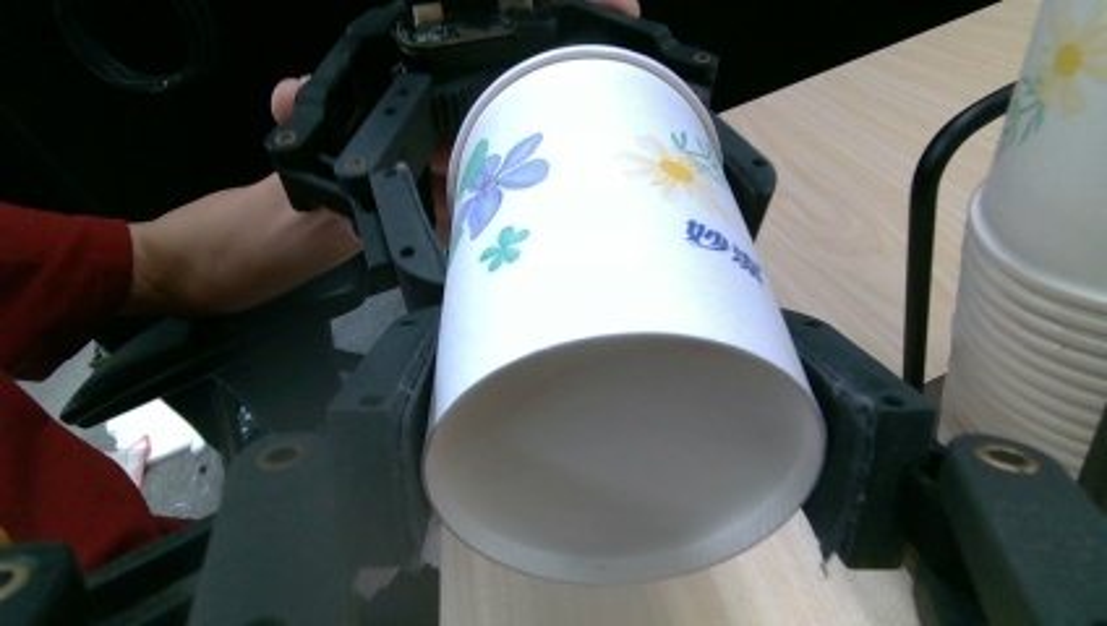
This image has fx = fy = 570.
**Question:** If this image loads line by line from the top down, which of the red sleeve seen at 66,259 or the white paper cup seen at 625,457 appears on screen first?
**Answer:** The red sleeve.

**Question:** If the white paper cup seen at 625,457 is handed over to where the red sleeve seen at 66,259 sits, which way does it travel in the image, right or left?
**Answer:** Left.

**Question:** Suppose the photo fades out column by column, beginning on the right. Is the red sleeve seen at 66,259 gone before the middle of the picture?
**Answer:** No.

